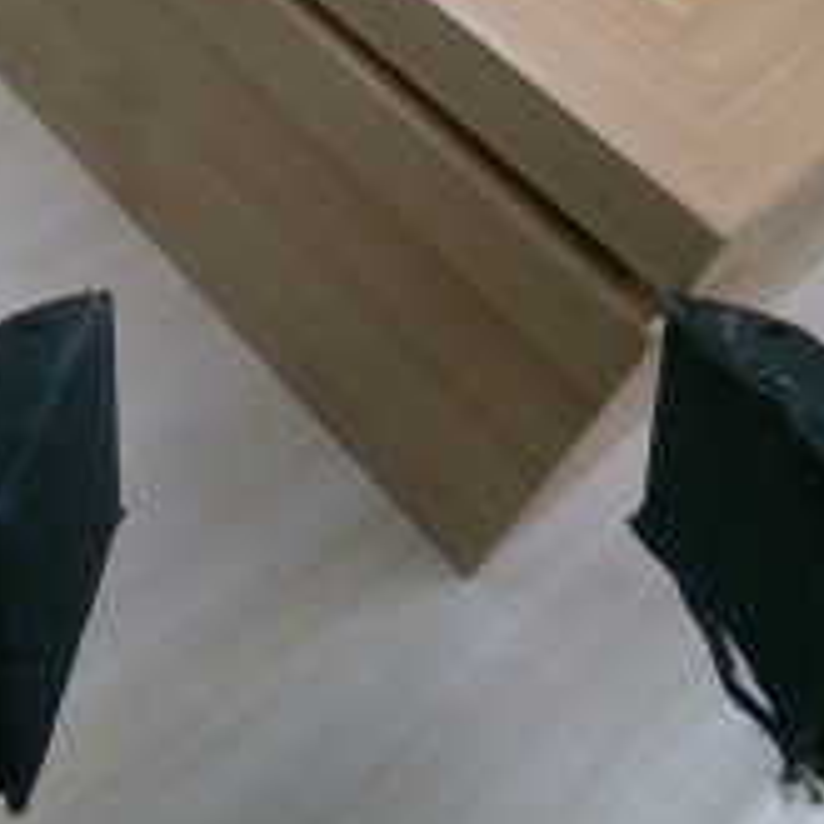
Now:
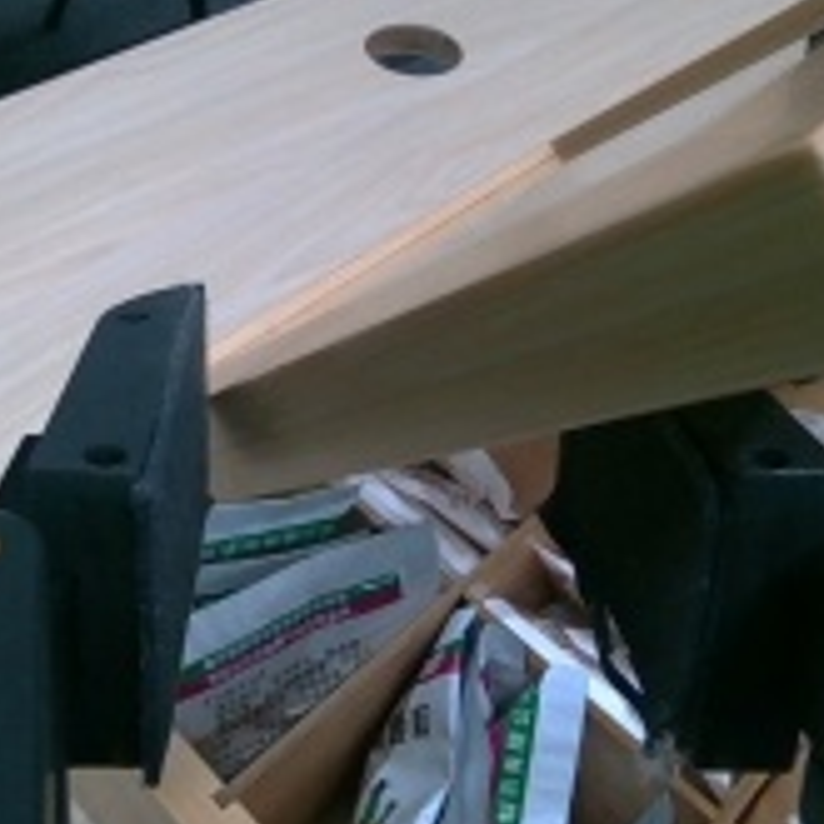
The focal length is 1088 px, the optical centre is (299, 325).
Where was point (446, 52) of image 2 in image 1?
out of view
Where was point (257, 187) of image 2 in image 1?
out of view
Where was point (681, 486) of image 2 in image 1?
on the gripper
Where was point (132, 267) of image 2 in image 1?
out of view
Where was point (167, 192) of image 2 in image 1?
out of view
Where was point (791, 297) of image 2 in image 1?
on the gripper
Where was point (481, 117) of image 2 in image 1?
out of view
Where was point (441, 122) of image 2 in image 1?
out of view
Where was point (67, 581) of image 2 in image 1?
on the gripper
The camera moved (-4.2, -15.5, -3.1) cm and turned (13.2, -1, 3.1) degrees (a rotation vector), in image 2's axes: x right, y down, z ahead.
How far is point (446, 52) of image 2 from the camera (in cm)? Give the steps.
Same point in image 1: out of view, so can't triangulate
Depth by eye ~ 55.7 cm
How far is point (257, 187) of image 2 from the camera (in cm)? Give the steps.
Same point in image 1: out of view, so can't triangulate
Depth by eye ~ 46.5 cm
